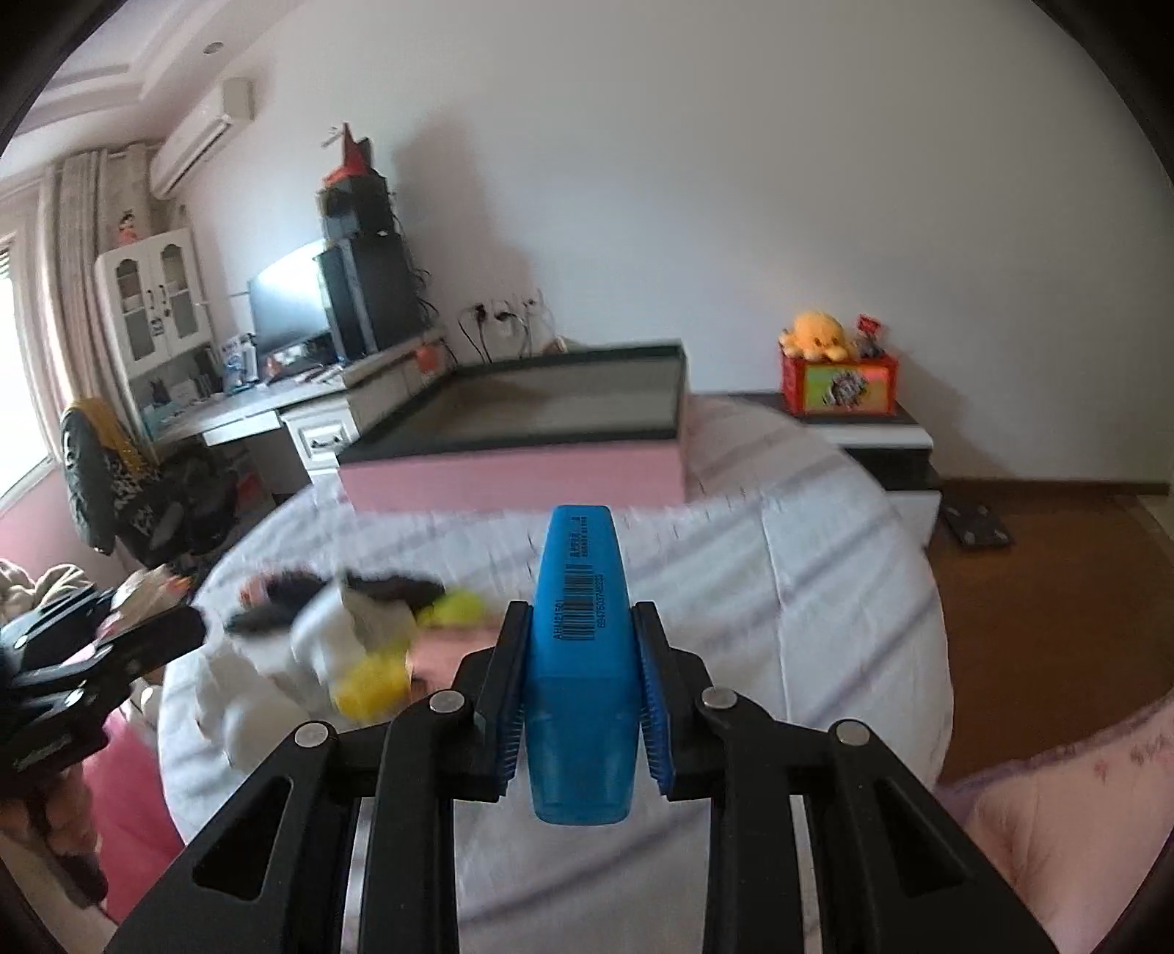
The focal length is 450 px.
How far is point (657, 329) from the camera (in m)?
1.293
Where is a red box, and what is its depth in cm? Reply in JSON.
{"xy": [862, 385], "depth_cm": 102.1}
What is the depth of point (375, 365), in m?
1.126
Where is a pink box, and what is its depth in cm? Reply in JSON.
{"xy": [527, 452], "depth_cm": 30.2}
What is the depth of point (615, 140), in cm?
100.6
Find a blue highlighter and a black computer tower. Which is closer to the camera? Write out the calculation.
Blue highlighter: pixel (580, 693), depth ≈ 8.9 cm
Black computer tower: pixel (368, 282), depth ≈ 110.6 cm
Compare the depths: 8.9 < 110.6
Answer: blue highlighter
